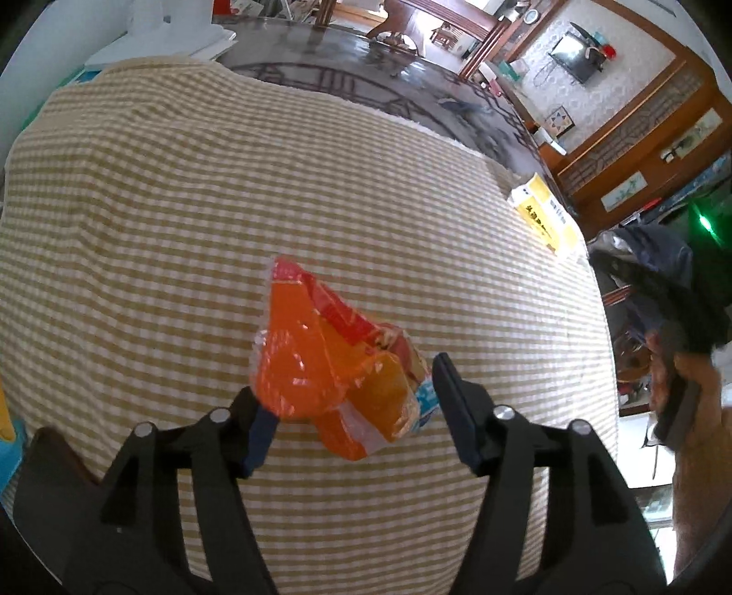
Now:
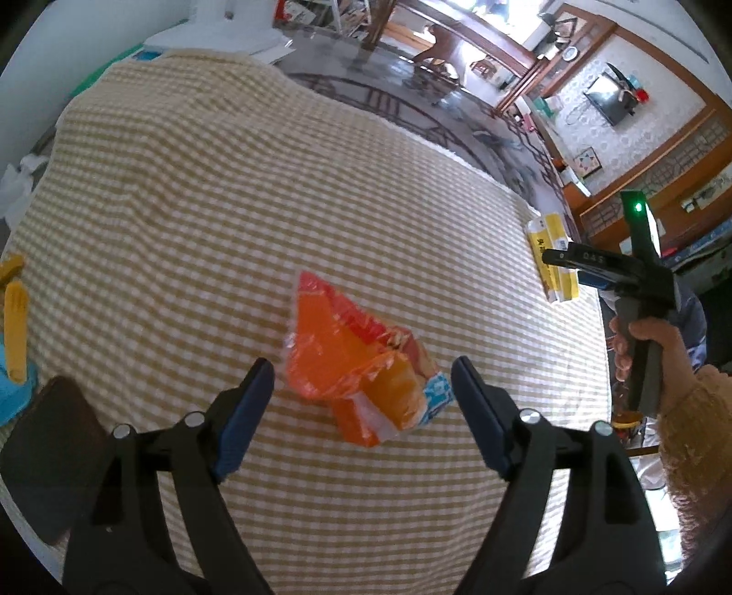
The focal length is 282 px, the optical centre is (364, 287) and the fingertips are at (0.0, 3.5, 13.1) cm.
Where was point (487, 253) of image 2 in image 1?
[466, 226]
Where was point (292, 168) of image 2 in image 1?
[241, 164]
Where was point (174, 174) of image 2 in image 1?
[117, 194]
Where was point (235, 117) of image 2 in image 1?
[176, 121]
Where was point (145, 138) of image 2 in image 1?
[85, 163]
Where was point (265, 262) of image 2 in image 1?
[219, 273]
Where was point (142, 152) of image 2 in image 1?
[83, 177]
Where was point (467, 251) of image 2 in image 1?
[444, 226]
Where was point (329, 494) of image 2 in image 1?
[328, 511]
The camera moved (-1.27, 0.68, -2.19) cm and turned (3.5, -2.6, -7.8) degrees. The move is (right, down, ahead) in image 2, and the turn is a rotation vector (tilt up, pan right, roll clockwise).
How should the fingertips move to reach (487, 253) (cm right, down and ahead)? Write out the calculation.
In image 1: (466, 226)
Lens distortion: small
Without the rotation = (466, 226) rotated by (-3.5, 2.6, 7.8) degrees = (486, 258)
Parallax in y = 258 - 253 = 5 px, too small to triangulate
Depth ≈ 27.9 cm
Right of the camera ≈ 13.1 cm
Down from the camera ≈ -3.6 cm
From the fingertips = (right, down, depth) - fingertips = (13.1, -3.6, 27.9) - (0.0, 3.5, 13.1) = (13.1, -7.1, 14.8) cm
Between the fingers? no
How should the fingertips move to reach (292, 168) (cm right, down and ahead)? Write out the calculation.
In image 1: (241, 164)
Lens distortion: too large to triangulate
Depth ≈ 22.2 cm
Right of the camera ≈ -6.1 cm
Down from the camera ≈ -10.2 cm
From the fingertips = (right, down, depth) - fingertips = (-6.1, -10.2, 22.2) - (0.0, 3.5, 13.1) = (-6.1, -13.7, 9.1) cm
Between the fingers? no
